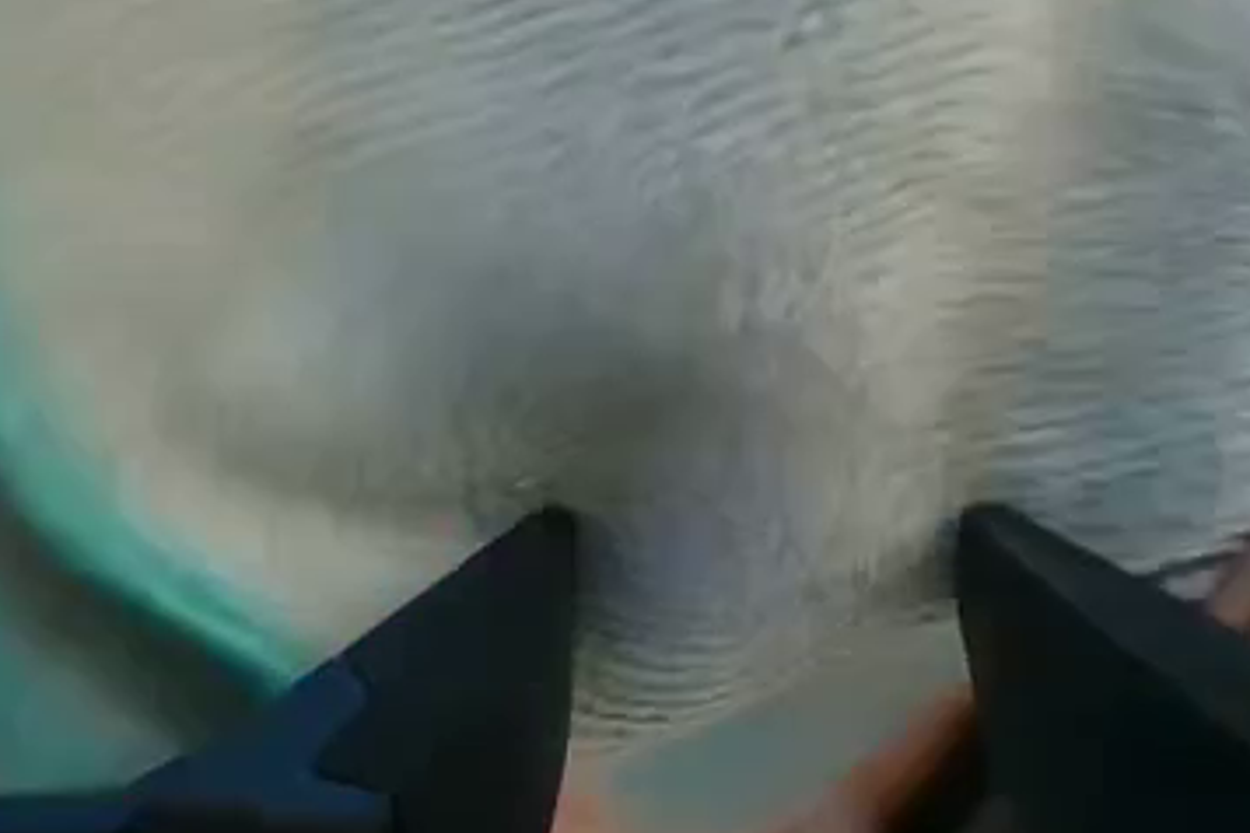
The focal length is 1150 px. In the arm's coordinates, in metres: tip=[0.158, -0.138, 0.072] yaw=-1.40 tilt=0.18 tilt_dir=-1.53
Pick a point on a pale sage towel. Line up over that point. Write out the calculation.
Pale sage towel: pixel (744, 554)
Where the gripper would land: (759, 514)
Offset right in the picture ≈ -0.002 m
Offset up in the picture ≈ -0.005 m
Picture right, in the arm's axes = (cos(yaw), sin(yaw)) = (cos(-1.40), sin(-1.40)) = (0.170, -0.985)
Picture up, in the arm's axes = (-sin(yaw), cos(yaw)) = (0.985, 0.170)
Move = offset right · picture right + offset up · picture up = -0.002 · (0.170, -0.985) + (-0.005) · (0.985, 0.170) = (-0.005, 0.001) m
New position = tip + move = (0.158, -0.138) + (-0.005, 0.001) = (0.153, -0.137) m
Length of the move = √((-0.005)² + 0.001²) = 0.005 m
Already lined up (within 0.02 m)? 0.005 < 0.02, so yes
